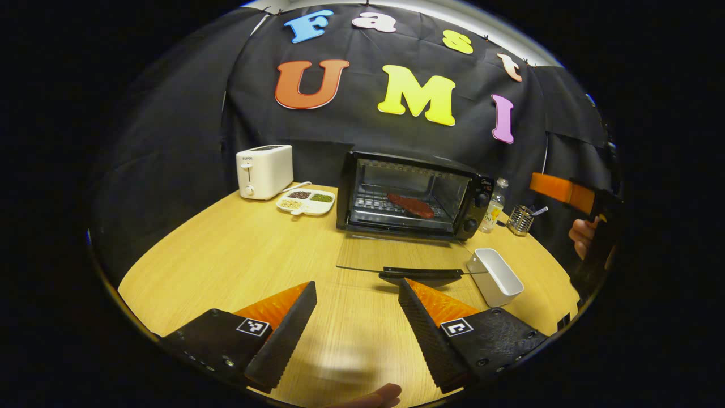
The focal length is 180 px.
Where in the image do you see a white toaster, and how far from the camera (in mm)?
[264, 171], 428 mm

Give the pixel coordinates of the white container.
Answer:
(496,276)

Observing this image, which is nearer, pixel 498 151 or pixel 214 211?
pixel 214 211

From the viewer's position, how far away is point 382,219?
15.33 inches

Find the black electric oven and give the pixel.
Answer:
(408,195)

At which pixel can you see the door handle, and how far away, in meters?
(422, 275), 0.226 meters

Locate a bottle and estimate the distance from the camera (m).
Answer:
(494,207), 0.414 m

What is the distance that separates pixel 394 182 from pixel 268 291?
488 millimetres

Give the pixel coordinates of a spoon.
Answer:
(540, 212)

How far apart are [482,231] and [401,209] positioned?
0.923 ft

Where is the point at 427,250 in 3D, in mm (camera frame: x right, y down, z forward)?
(141, 103, 353)

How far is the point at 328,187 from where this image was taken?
0.618 m

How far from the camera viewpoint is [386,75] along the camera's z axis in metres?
0.543

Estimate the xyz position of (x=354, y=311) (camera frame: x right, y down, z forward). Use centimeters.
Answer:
(-0.7, 15.9, 20.7)

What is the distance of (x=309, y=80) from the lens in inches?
21.06

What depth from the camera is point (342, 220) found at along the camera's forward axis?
374 millimetres

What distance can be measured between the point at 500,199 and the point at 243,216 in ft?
2.279

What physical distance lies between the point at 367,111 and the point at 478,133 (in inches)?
19.19

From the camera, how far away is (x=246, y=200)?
457 millimetres

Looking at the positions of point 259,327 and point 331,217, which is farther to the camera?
point 331,217

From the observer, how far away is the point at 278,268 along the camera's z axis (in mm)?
260

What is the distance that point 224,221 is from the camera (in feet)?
1.135

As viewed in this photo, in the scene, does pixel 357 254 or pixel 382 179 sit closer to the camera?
pixel 357 254
